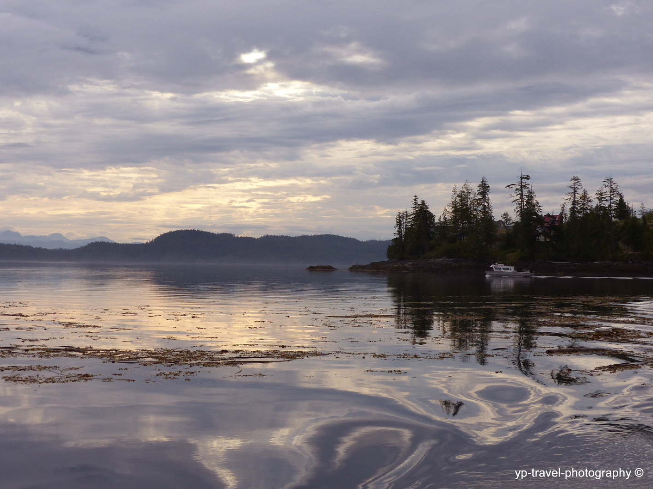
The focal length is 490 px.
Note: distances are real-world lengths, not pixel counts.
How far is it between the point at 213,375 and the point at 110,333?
34.7ft

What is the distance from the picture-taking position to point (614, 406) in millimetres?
11547

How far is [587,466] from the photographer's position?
27.5 ft

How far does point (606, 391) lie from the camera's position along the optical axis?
511 inches

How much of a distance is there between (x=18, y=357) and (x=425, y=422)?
44.8ft

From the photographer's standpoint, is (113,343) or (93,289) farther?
(93,289)

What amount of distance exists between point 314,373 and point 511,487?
8144 mm

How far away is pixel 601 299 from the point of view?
4503 cm

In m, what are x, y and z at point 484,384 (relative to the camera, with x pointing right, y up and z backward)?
(4.49, -3.99, -13.86)

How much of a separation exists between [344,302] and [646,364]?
2929cm

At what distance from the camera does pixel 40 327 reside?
2361 centimetres

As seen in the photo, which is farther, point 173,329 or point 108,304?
point 108,304

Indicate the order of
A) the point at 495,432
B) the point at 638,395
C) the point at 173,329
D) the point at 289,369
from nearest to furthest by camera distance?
the point at 495,432 < the point at 638,395 < the point at 289,369 < the point at 173,329

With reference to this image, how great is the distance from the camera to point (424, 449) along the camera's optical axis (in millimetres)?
9064

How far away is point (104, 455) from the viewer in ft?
28.0

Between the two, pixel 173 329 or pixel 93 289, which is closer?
pixel 173 329

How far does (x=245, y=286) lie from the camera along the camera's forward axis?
2678 inches

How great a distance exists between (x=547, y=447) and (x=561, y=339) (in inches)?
564

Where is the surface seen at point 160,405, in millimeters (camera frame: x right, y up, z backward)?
(-3881, -3770, -11406)

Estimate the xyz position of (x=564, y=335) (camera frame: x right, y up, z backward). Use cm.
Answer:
(1126, -433, -2309)

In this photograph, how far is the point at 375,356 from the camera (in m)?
18.2

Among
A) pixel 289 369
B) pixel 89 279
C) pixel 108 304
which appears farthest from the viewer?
pixel 89 279

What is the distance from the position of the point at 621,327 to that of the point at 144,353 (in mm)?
23411
